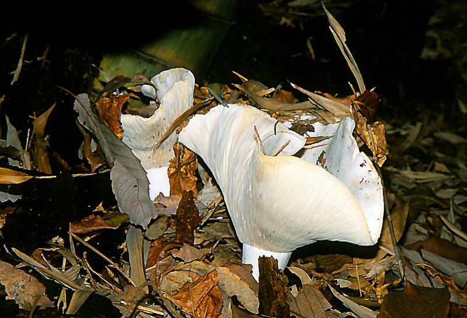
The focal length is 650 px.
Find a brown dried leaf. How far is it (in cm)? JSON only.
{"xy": [41, 142], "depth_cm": 39.4}
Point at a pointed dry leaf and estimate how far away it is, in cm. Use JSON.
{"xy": [122, 168], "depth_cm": 37.3}
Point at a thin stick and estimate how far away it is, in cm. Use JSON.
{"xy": [387, 209], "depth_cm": 36.2}
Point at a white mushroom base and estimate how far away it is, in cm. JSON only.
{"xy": [257, 252], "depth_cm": 35.9}
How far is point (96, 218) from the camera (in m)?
0.37
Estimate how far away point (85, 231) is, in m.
0.36
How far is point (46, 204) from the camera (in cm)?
36.1
